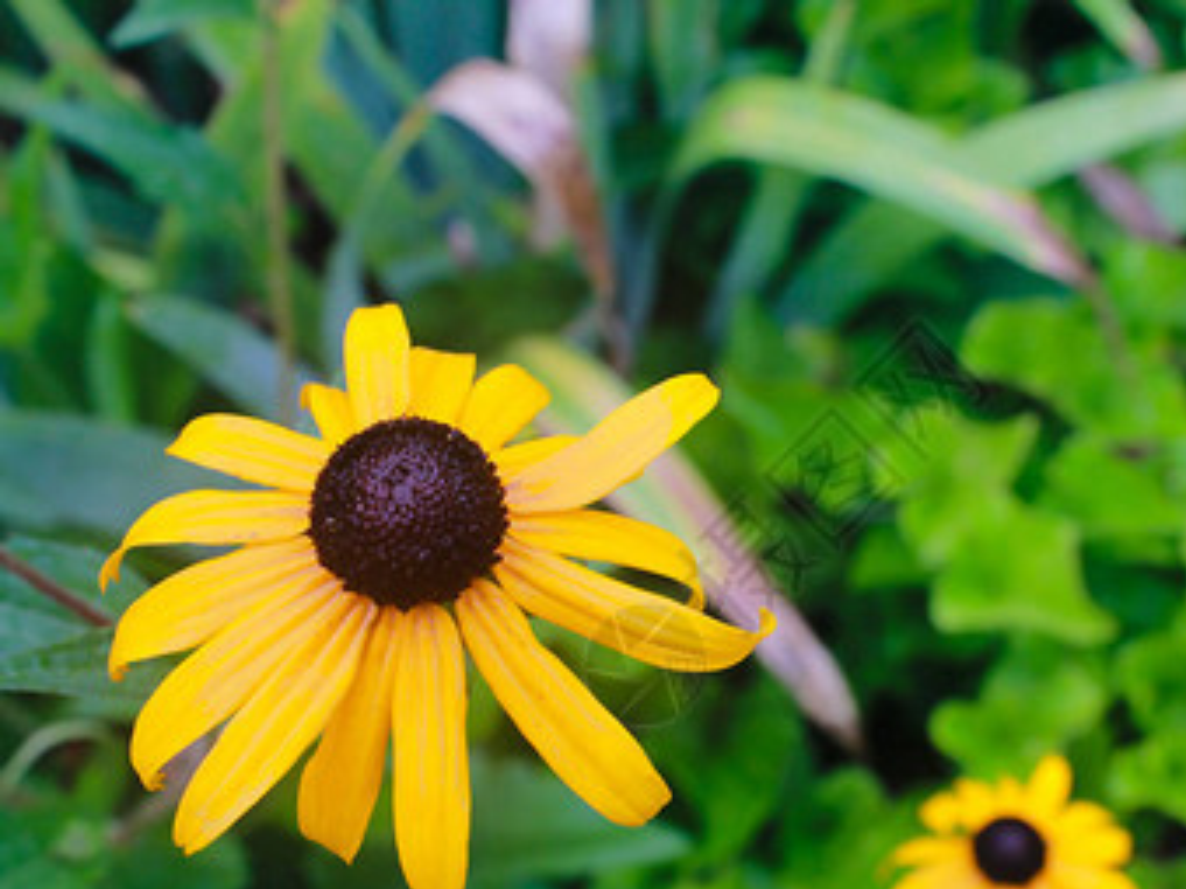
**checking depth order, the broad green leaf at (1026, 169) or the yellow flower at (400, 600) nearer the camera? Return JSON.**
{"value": "yellow flower"}

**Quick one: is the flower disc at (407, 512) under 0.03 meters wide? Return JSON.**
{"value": true}

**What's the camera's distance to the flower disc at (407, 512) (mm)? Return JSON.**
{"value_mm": 206}

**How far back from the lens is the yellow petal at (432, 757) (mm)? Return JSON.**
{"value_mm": 200}

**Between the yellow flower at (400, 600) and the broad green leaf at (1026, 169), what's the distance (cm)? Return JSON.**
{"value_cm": 24.3}

